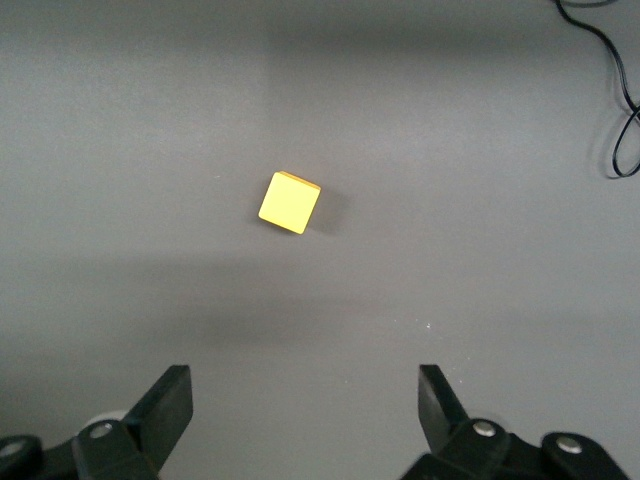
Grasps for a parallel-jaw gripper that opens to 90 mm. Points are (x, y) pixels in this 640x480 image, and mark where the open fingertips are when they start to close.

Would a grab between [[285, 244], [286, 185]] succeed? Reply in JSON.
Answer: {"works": false, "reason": "finger_hits_object"}

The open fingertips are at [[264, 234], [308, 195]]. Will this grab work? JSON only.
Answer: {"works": false, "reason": "finger_hits_object"}

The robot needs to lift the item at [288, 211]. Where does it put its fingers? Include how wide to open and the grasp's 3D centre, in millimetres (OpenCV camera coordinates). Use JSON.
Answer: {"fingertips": [[261, 188], [321, 213]], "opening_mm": 72, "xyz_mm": [-34, -45, 430]}

